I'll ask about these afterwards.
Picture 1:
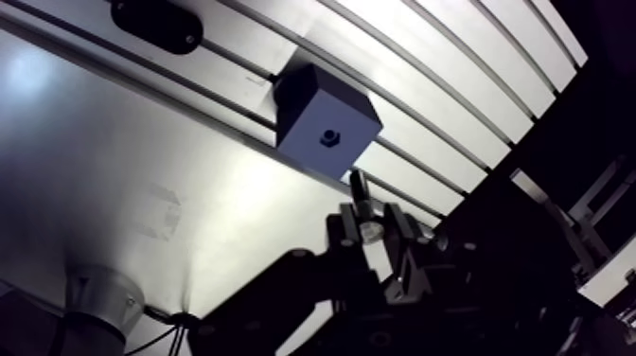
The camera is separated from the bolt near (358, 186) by 196 mm.
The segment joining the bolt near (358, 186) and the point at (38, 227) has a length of 531 mm.
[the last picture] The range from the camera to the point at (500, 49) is 358 mm.
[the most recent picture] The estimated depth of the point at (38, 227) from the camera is 463 mm.
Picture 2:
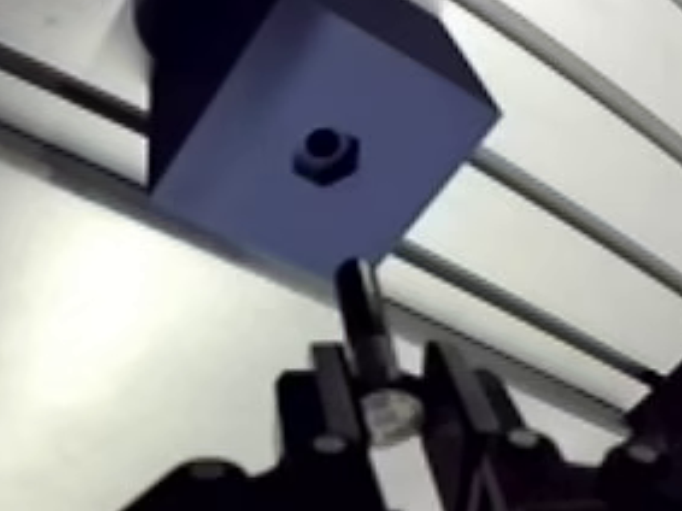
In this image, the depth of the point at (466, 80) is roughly 264 mm.
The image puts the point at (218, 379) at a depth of 387 mm.
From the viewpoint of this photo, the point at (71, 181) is 322 mm away.
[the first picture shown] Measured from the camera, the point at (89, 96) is 350 mm away.
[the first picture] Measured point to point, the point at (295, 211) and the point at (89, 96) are 294 mm apart.
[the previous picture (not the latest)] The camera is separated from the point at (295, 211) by 472 mm.
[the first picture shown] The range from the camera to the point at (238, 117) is 398 mm.
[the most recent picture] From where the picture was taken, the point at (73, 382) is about 374 mm away.
